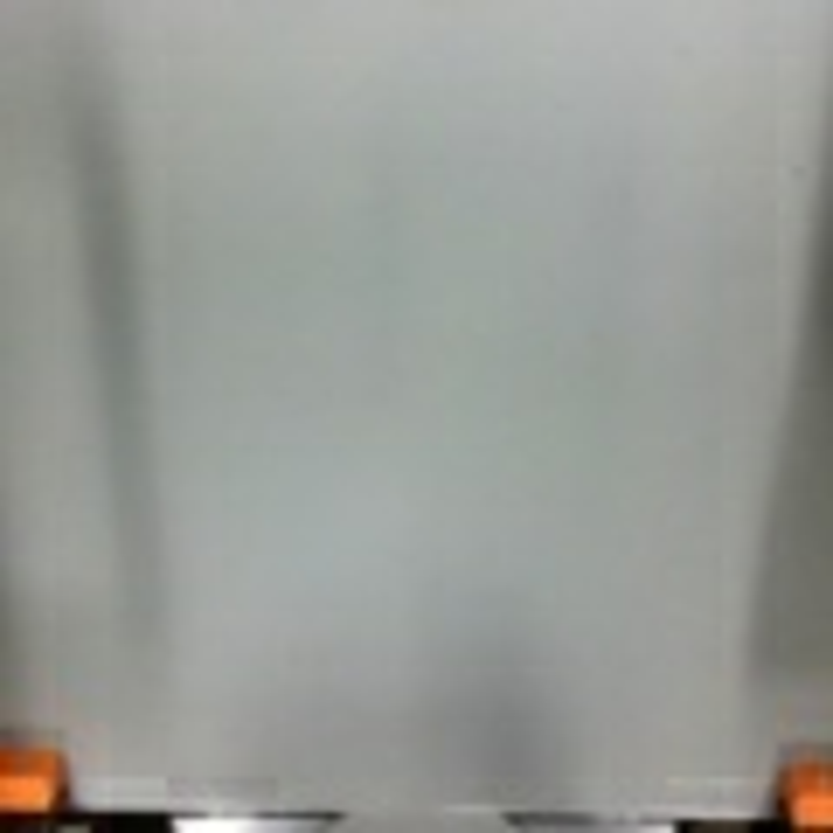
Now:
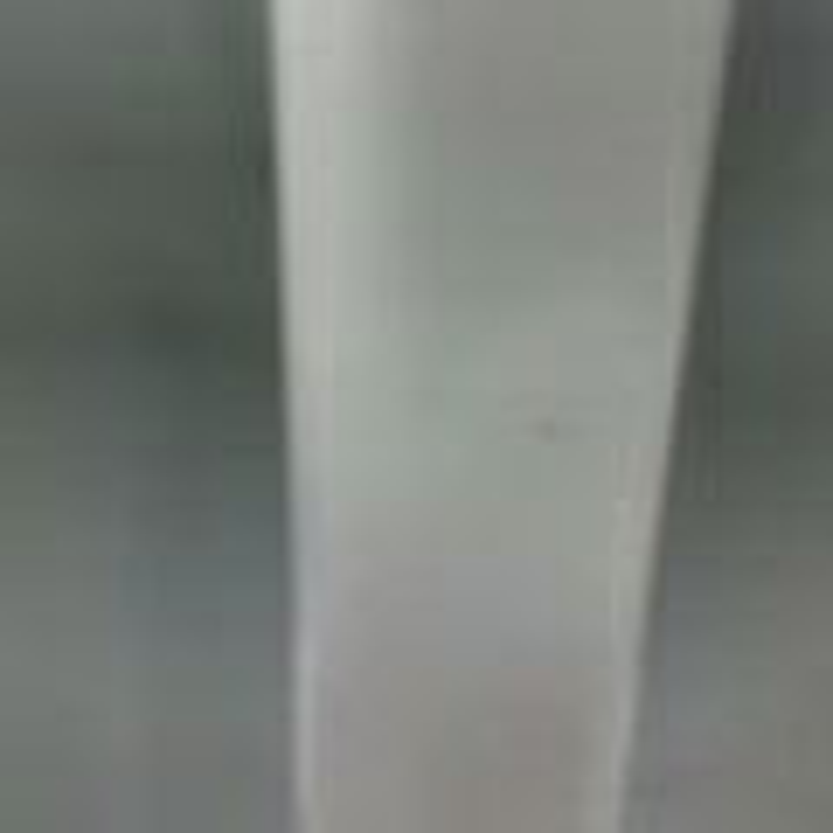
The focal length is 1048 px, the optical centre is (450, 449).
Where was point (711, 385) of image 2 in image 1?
out of view
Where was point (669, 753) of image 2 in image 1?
out of view
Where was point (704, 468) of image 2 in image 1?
out of view
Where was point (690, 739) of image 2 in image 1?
out of view
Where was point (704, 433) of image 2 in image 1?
out of view
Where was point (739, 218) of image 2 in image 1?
out of view
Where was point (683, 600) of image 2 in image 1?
out of view
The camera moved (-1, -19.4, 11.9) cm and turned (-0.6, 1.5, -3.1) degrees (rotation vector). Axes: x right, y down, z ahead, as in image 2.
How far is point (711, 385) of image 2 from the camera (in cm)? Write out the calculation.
Match in image 1: out of view, so can't triangulate
Depth ≈ 12.9 cm
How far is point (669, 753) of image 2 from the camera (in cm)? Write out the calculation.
Match in image 1: out of view, so can't triangulate
Depth ≈ 15.3 cm
